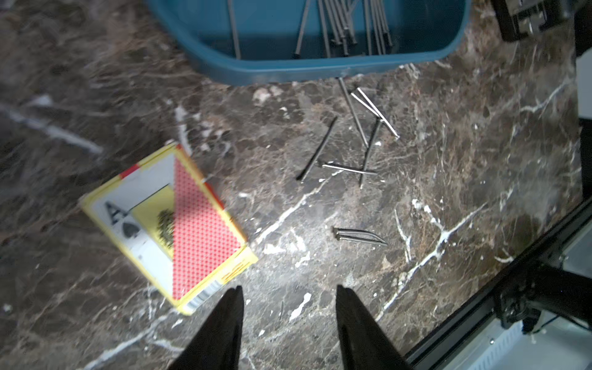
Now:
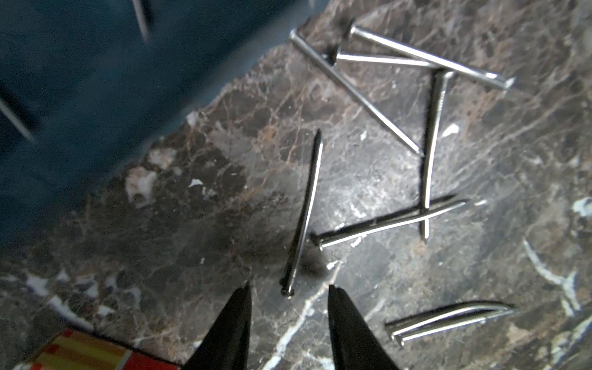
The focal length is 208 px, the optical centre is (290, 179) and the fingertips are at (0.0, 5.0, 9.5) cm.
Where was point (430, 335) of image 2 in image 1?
[351, 245]
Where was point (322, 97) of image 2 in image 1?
[341, 105]
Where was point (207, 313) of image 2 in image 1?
[255, 177]
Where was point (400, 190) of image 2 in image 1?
[356, 158]
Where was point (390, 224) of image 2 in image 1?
[351, 169]
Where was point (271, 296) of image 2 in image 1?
[290, 183]
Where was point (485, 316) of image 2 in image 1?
[376, 243]
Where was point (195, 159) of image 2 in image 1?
[288, 99]
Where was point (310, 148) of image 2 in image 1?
[331, 121]
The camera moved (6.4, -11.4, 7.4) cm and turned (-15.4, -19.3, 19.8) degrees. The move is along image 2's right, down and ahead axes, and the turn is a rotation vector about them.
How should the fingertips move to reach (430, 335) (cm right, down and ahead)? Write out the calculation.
In image 1: (351, 245)
Lens distortion: small
Corrected for the turn = (351, 245) rotated by (15.4, 19.3, -19.8) degrees = (447, 153)
Parallax in y = 153 - 335 = -182 px
Pixels from centre = 153 - 179 = -26 px
Depth = (focal length × move down - pixels from centre × move ahead) / parallax = (208 × (-11.4) - (-26) × 7.4) / (-182) = (-2371.2 - (-192.4)) / (-182) = -2178.8 / (-182) = 12.0 cm
Right of the camera ≈ 8.1 cm
Down from the camera ≈ 8.5 cm
Offset = (right, down, depth) - fingertips = (8.1, 8.5, 12.0) - (0.0, 5.0, 9.5) = (8.1, 3.5, 2.5) cm
Between the fingers? no
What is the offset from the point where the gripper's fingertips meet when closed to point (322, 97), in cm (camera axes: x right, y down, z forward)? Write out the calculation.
In image 1: (341, 105)
Lens distortion: small
Corrected for the turn = (341, 105) rotated by (15.4, 19.3, -19.8) degrees = (390, -17)
Parallax in y = -17 - 97 = -114 px
Pixels from centre = -17 - 179 = -196 px
Depth = (focal length × move down - pixels from centre × move ahead) / parallax = (208 × (-11.4) - (-196) × 7.4) / (-114) = (-2371.2 - (-1450.4)) / (-114) = -920.8 / (-114) = 8.1 cm
Right of the camera ≈ 1.2 cm
Down from the camera ≈ -3.0 cm
Offset = (right, down, depth) - fingertips = (1.2, -3.0, 8.1) - (0.0, 5.0, 9.5) = (1.2, -8.0, -1.4) cm
Between the fingers? no
